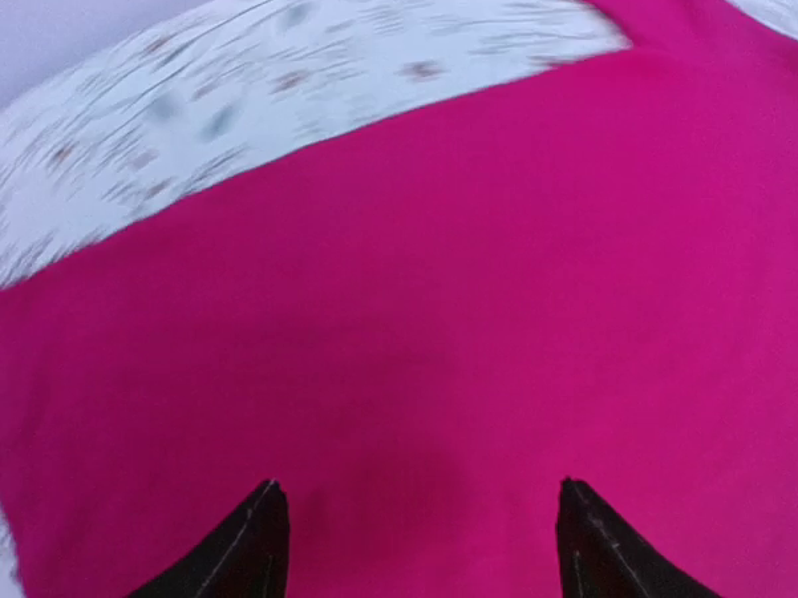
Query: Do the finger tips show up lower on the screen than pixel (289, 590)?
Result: No.
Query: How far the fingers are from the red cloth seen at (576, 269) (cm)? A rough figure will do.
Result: The red cloth seen at (576, 269) is located 13 centimetres from the end effector's fingertips.
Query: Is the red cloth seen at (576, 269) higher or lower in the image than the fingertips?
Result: The red cloth seen at (576, 269) is higher in the image.
